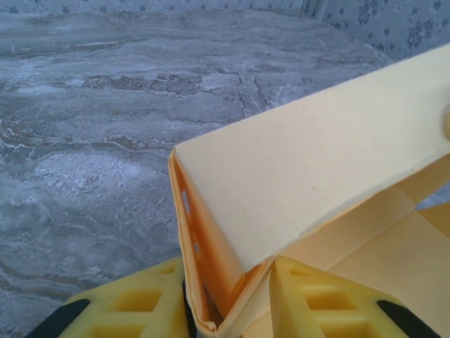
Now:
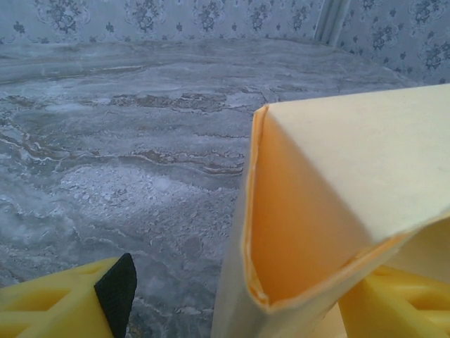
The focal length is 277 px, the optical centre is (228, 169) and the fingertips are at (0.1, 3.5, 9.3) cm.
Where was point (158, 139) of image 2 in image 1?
[131, 124]
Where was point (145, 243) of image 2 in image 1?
[115, 228]
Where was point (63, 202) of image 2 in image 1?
[38, 190]
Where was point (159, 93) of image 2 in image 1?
[134, 73]
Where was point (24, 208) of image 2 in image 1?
[1, 196]
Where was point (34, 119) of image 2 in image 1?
[5, 103]
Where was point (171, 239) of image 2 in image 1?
[139, 225]
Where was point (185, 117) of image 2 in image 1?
[159, 100]
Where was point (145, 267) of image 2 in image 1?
[113, 251]
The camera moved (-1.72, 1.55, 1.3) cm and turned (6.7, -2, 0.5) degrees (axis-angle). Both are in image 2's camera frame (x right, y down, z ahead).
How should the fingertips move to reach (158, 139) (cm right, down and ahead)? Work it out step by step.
In image 1: (131, 124)
Lens distortion: small
Without the rotation = (131, 124) rotated by (-6.7, 2, -0.5) degrees = (143, 158)
Parallax in y = 158 − 139 = 19 px
Pixels from centre = 158 − 169 = -11 px
Depth = (focal length × move down − pixels from centre × move ahead) / parallax = (277 × 1.55 − (-11) × 1.3) / 19 = (429.35 − (-14.3)) / 19 = 443.65 / 19 = 23.3 cm
Right of the camera = (x − centre x) × depth / focal length = (158 − 228) × 23.3 / 277 = -5.9 cm
Down from the camera = (y − centre y) × depth / focal length = (139 − 169) × 23.3 / 277 = -2.5 cm
Offset = (right, down, depth) − fingertips = (-5.9, -2.5, 23.3) − (0.1, 3.5, 9.3) = (-6.0, -6.0, 14.0) cm
Would the fingertips close on that exact spot? no
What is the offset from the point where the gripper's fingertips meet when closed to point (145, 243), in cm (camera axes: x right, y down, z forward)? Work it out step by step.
In image 1: (115, 228)
Lens distortion: small
Without the rotation = (115, 228) rotated by (-6.7, 2, -0.5) degrees = (123, 263)
Parallax in x = 123 − 145 = -22 px
Pixels from centre = 123 − 228 = -105 px
Depth = (focal length × move right − pixels from centre × move ahead) / parallax = (277 × (-1.72) − (-105) × 1.3) / (-22) = (-476.44 − (-136.5)) / (-22) = -339.94 / (-22) = 15.5 cm
Right of the camera = (x − centre x) × depth / focal length = (145 − 228) × 15.5 / 277 = -4.6 cm
Down from the camera = (y − centre y) × depth / focal length = (243 − 169) × 15.5 / 277 = 4.1 cm
Offset = (right, down, depth) − fingertips = (-4.6, 4.1, 15.5) − (0.1, 3.5, 9.3) = (-4.7, 0.6, 6.2) cm
Would the fingertips close on that exact spot? no
